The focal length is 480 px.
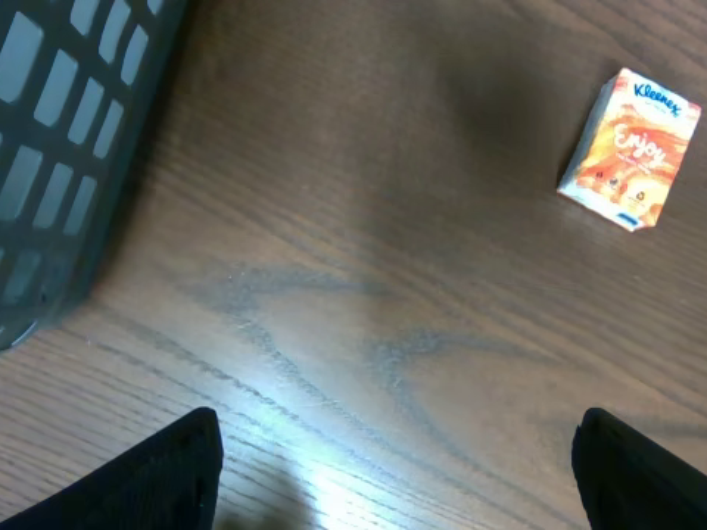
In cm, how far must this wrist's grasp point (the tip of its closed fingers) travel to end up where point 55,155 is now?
17.0

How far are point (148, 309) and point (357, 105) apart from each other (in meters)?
0.161

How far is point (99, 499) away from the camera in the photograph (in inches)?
2.49

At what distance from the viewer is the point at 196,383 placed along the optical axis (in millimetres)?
263

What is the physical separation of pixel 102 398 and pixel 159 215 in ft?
0.333

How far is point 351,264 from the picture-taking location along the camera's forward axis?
266mm

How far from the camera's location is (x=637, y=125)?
9.37 inches

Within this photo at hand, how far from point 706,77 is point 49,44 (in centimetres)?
33.3

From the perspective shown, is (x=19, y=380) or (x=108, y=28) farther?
(x=19, y=380)

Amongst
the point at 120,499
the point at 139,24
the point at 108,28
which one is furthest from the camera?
the point at 139,24

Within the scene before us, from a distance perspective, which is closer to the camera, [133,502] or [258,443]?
[133,502]

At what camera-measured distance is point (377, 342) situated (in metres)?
0.262

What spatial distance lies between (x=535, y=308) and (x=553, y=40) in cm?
16.0

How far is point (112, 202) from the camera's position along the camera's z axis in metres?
0.255

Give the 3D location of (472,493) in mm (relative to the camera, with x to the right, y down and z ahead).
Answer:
(65, 125, 255)

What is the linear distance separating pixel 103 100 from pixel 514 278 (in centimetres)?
21.7

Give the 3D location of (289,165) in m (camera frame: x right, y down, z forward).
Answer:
(-0.035, -0.056, 0.272)

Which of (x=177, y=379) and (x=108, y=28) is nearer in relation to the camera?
(x=108, y=28)

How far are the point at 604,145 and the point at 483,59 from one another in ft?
0.286

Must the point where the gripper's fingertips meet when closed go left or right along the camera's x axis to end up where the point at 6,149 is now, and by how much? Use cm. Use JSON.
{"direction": "left", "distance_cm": 11.9}

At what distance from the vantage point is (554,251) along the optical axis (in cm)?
26.4

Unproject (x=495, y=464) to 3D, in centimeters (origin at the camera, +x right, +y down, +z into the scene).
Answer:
(7.8, 11.0, 25.5)

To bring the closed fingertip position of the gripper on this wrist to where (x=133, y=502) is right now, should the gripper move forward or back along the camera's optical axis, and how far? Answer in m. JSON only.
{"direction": "back", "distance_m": 0.026}

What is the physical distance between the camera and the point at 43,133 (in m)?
0.179

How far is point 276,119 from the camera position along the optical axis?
274 mm

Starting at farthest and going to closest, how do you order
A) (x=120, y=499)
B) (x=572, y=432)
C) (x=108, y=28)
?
(x=572, y=432)
(x=108, y=28)
(x=120, y=499)

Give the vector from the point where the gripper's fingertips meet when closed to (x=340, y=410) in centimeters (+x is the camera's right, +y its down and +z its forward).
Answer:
(-1.4, 4.5, 16.5)
